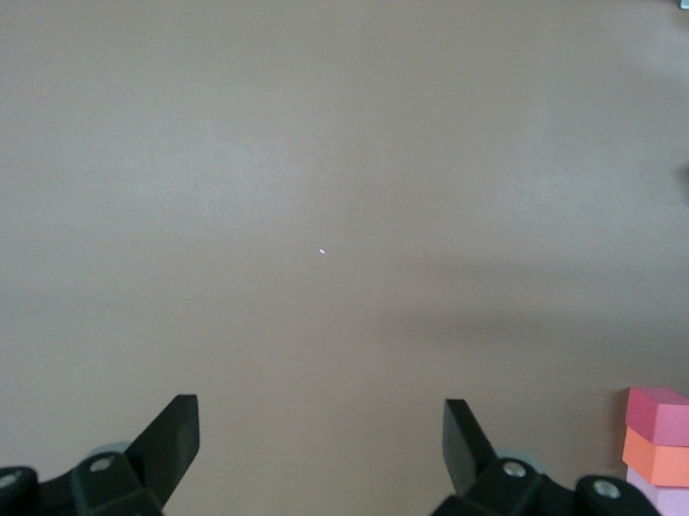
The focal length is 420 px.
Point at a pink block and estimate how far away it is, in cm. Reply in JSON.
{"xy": [657, 411], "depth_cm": 57.6}
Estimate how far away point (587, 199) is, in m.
0.600
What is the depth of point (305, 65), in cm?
58.1
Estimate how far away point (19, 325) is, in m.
0.619
